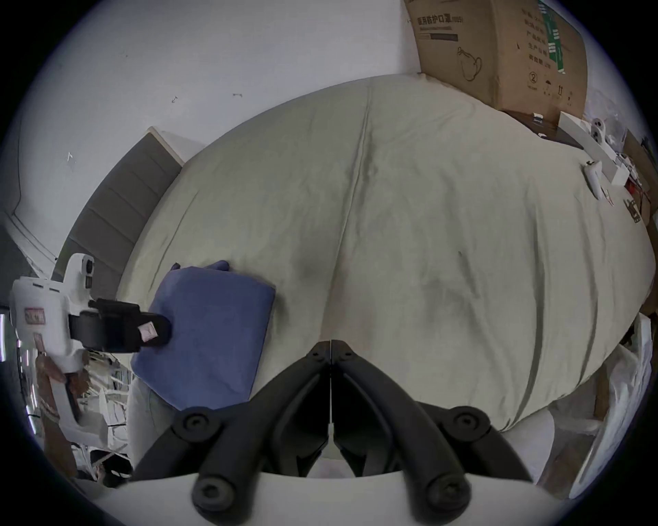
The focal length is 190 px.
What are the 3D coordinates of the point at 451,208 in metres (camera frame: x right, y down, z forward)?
(0.145, -0.066, 0.196)

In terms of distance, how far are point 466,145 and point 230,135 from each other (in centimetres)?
97.7

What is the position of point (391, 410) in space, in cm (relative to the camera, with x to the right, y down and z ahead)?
(2.0, 4.8, 4.9)

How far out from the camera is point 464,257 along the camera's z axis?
0.166 m

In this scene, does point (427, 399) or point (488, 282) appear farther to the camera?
point (488, 282)

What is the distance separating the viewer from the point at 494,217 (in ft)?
0.562

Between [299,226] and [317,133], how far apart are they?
0.955ft

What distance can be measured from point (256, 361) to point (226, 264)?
0.497 ft

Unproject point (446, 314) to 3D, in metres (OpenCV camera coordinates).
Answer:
(0.105, 0.046, 0.149)

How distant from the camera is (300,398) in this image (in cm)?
5.9

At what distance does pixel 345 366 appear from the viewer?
0.076m

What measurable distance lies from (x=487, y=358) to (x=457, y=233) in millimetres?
130

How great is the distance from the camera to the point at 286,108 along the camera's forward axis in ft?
2.090

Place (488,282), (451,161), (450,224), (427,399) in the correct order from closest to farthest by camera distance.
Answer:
(427,399), (488,282), (450,224), (451,161)

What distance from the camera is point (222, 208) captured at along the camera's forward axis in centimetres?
36.1

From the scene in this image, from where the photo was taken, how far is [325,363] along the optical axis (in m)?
0.081

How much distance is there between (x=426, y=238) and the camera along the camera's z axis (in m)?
0.190

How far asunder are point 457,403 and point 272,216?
32.1cm

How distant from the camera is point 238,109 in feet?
2.466

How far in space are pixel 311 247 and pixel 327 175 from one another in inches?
5.46

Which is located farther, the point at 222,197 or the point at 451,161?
the point at 222,197

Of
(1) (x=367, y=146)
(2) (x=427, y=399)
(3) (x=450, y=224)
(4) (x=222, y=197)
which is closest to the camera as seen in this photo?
(2) (x=427, y=399)
